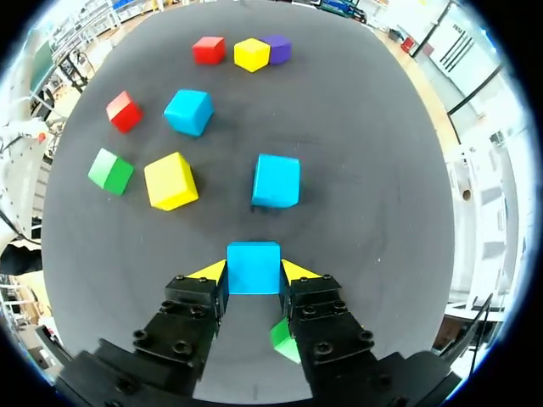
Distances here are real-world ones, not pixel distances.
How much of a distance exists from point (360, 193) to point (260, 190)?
0.103 m

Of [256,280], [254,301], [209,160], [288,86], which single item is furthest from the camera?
[288,86]

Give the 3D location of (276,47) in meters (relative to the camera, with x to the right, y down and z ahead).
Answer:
(0.019, -0.176, 0.156)

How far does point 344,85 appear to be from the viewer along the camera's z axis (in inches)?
7.27

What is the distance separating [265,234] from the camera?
139 millimetres

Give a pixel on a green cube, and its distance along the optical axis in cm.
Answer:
(282, 337), 10.2 cm

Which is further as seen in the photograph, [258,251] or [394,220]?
[394,220]

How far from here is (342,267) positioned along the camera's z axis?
13.8cm

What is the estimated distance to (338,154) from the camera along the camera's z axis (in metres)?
0.160

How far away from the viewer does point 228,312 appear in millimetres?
123

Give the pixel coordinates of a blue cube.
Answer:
(253, 267)

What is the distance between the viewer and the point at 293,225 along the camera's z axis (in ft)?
0.467

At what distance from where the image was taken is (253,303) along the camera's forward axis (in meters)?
0.126

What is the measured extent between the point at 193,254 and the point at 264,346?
0.342ft

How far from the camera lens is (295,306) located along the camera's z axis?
68 millimetres

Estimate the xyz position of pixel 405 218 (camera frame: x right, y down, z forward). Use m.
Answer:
(0.165, 0.024, 0.153)

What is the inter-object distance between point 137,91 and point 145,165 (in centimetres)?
12.0

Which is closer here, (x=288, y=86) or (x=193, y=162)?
(x=193, y=162)

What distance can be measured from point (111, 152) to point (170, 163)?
0.108 m
